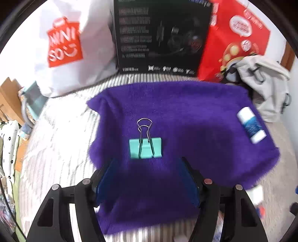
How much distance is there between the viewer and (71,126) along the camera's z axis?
18.6cm

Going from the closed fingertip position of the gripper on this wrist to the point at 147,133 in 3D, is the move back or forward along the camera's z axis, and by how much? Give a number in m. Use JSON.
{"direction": "forward", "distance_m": 0.041}

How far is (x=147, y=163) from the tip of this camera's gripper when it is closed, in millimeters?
22

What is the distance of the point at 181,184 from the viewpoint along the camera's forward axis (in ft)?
0.44

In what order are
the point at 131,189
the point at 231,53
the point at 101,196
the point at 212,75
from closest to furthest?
the point at 101,196, the point at 131,189, the point at 231,53, the point at 212,75

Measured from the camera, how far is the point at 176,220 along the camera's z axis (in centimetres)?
10.8

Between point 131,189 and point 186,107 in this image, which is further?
point 186,107

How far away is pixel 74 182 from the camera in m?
0.13

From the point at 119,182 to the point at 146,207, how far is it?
0.05 meters

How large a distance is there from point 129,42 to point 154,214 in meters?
0.31

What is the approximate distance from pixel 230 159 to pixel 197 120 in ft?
0.30

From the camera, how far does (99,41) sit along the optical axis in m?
0.16

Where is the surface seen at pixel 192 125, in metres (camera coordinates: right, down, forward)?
(0.076, -0.006, 0.183)

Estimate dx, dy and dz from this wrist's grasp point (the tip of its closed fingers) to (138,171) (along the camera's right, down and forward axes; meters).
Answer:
(-0.012, 0.021, 0.012)

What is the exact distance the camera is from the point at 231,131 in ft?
0.58

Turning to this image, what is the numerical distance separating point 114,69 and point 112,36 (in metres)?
0.09

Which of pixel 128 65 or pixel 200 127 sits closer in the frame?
pixel 200 127

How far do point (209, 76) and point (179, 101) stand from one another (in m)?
0.14

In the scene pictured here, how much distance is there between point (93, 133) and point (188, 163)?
0.510 feet

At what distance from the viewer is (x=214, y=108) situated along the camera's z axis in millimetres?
208

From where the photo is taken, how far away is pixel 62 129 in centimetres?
18.3

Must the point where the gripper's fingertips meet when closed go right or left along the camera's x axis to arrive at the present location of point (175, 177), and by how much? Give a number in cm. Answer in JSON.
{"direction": "right", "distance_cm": 3.8}

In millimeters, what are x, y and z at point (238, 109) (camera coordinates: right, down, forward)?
(224, -49, 213)

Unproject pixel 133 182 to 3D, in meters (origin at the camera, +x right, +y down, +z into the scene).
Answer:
(-0.018, 0.069, 0.134)

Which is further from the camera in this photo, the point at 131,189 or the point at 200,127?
the point at 200,127

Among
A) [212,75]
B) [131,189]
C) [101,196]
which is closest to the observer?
[101,196]

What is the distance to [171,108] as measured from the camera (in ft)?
0.66
